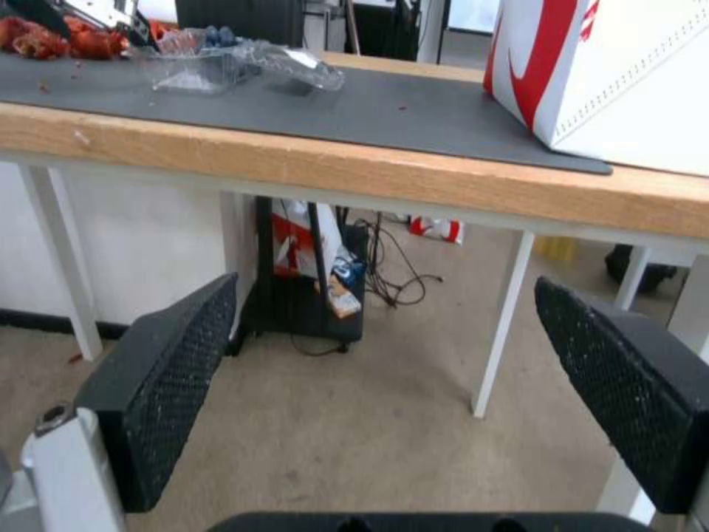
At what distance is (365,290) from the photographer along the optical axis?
157.0 centimetres

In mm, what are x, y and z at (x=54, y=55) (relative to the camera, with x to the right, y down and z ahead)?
(-368, -194, 437)

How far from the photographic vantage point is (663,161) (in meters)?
0.289

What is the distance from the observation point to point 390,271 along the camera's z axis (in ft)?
5.580

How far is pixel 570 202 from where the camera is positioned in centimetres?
25.0

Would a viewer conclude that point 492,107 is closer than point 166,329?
No

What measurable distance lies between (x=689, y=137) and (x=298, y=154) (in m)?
0.306

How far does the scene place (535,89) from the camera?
32.7cm

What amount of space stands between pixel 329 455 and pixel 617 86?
0.932 meters

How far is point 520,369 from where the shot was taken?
4.320ft

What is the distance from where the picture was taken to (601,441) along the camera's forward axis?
3.682 feet

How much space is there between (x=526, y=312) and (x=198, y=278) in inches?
52.82

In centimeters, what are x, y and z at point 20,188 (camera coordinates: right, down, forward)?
(-100.9, -17.7, 107.5)

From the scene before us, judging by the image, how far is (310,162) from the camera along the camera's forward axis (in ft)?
0.849

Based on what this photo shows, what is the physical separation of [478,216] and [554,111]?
0.341 ft

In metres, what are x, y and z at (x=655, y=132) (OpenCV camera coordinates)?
(0.239, -0.080, 0.283)

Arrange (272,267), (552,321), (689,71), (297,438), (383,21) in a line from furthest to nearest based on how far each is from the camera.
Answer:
1. (383,21)
2. (272,267)
3. (297,438)
4. (689,71)
5. (552,321)

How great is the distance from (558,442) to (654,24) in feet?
3.561

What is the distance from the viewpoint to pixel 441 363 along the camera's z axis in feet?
4.257

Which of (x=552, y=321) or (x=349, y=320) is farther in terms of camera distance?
(x=349, y=320)

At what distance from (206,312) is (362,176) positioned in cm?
17.4

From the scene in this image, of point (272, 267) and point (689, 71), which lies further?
point (272, 267)

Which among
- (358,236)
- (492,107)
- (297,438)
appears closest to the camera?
(492,107)
